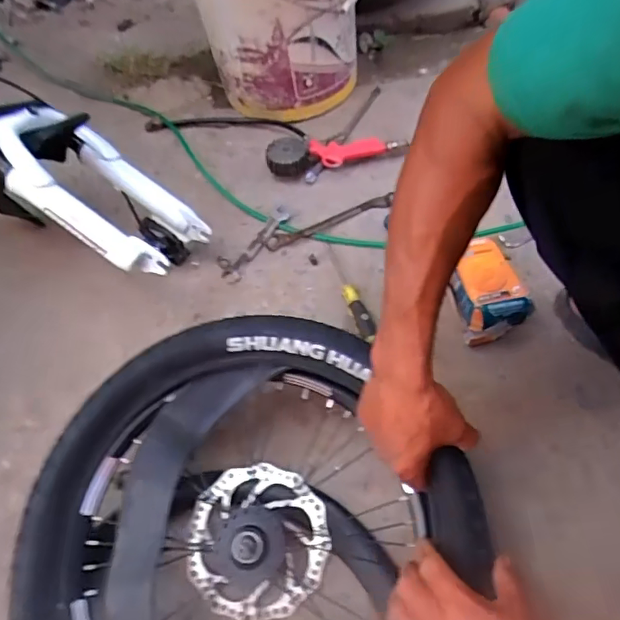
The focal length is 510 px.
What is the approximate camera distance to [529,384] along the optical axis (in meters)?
0.659

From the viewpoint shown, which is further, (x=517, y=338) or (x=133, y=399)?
(x=517, y=338)

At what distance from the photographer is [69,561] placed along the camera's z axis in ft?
1.721

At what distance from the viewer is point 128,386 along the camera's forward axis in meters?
0.563

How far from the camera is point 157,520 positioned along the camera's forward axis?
0.526 meters

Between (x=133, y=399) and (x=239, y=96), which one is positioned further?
(x=239, y=96)

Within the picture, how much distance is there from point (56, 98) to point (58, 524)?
0.928m

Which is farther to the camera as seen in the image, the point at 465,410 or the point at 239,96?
the point at 239,96

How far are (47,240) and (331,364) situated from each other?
55.9 cm

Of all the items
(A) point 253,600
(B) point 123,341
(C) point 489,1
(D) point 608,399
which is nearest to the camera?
(A) point 253,600

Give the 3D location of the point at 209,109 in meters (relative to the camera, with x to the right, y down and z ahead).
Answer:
(-0.203, -0.408, 1.022)

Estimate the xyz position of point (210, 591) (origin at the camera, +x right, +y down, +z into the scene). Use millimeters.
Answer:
(-103, 294, 562)

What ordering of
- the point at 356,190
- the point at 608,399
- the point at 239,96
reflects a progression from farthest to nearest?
the point at 239,96, the point at 356,190, the point at 608,399

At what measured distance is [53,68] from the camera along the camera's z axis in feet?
4.094

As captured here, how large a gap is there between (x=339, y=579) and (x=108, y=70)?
3.421ft

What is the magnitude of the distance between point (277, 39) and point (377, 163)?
0.262 meters

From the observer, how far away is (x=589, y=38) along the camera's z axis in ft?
0.924

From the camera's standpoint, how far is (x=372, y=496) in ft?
2.016

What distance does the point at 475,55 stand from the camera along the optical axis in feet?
1.187

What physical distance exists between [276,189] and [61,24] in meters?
0.869

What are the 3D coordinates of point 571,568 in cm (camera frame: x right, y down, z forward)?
(28.9, 28.3, 57.6)

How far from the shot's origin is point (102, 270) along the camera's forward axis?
2.593ft

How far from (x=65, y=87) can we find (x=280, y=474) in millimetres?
982
